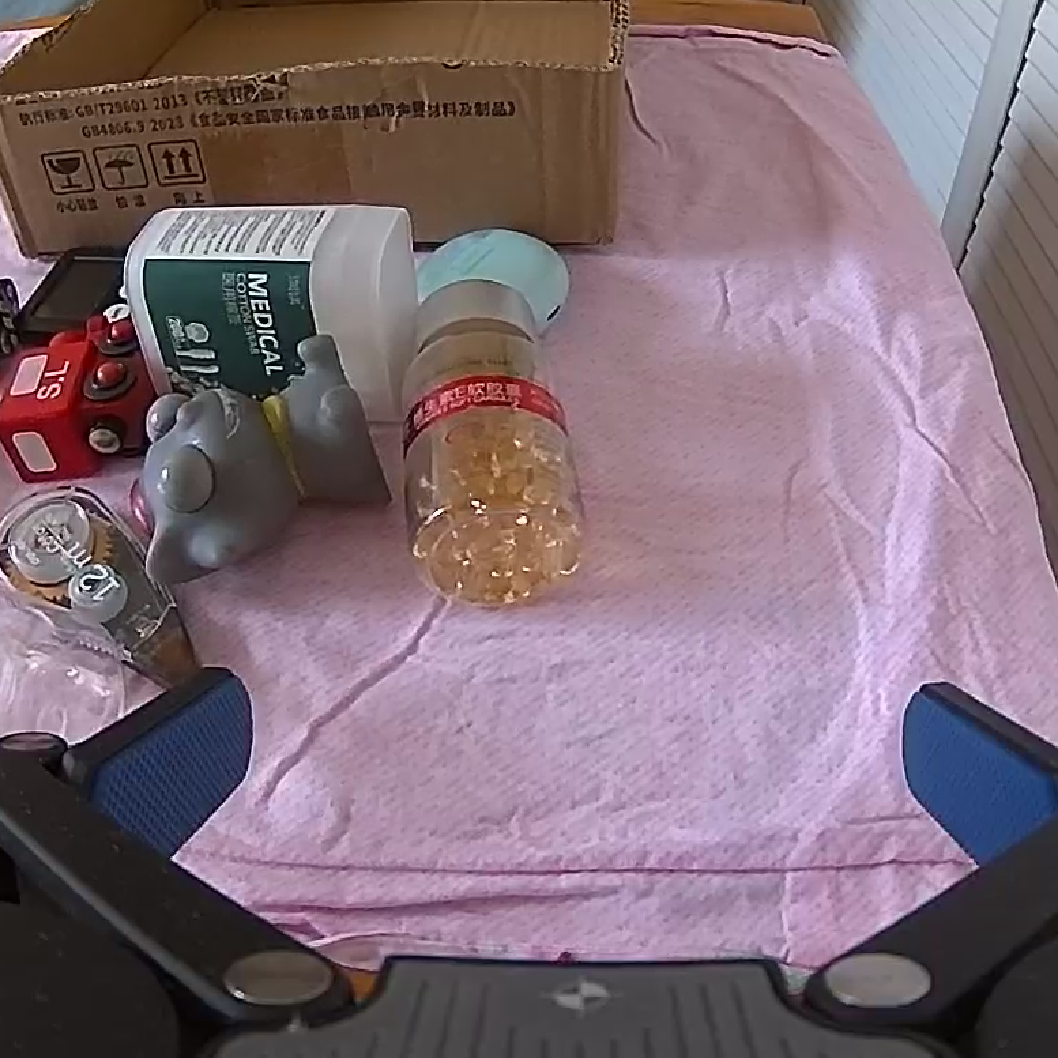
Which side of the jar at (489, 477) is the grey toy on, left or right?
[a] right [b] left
[b] left
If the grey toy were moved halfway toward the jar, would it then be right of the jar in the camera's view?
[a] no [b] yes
[a] no
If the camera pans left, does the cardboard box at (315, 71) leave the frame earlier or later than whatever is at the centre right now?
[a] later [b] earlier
[a] later
